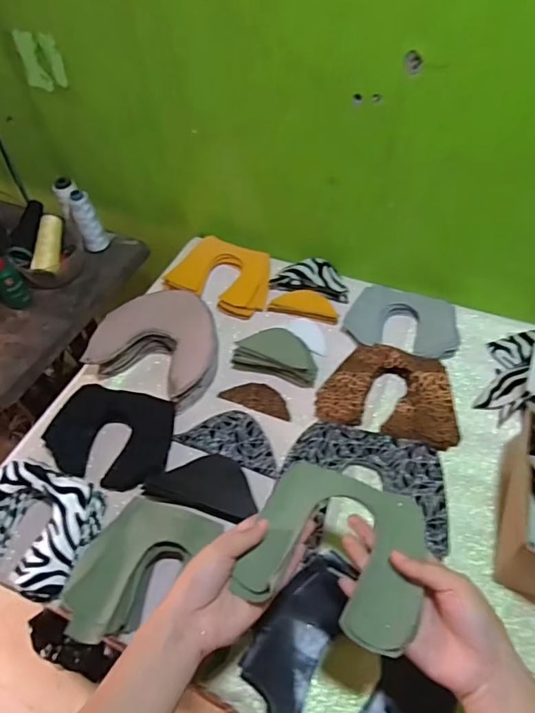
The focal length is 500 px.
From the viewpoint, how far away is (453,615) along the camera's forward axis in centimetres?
36.8

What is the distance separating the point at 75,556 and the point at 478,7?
0.708 metres

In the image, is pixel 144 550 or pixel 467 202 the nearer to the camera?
pixel 144 550

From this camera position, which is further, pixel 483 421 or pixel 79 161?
pixel 79 161

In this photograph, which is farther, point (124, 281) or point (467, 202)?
point (124, 281)

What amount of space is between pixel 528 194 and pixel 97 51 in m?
0.627

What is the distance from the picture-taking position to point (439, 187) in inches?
25.17

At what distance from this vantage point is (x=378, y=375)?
0.702 metres

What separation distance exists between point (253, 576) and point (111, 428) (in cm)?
33.6

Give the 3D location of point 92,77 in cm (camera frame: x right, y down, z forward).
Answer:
(-26.9, -43.0, 76.9)

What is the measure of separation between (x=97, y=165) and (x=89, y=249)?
0.156 m

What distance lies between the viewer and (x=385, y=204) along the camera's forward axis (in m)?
0.698

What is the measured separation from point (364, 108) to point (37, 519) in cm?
65.1

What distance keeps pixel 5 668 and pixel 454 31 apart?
1.532 meters

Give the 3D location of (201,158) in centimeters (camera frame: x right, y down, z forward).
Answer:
(-10.3, -31.2, 78.7)

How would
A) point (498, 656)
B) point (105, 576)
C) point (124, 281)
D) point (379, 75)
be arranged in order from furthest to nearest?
point (124, 281) → point (379, 75) → point (105, 576) → point (498, 656)

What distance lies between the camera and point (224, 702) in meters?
0.485

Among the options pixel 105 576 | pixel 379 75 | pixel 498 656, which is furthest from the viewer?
pixel 379 75

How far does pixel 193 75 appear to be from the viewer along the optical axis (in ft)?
2.248

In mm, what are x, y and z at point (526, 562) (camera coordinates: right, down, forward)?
(237, 190, 458)

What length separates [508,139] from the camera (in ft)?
1.855

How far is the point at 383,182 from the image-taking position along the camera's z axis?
0.676 metres

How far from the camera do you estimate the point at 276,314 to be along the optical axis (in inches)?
30.96
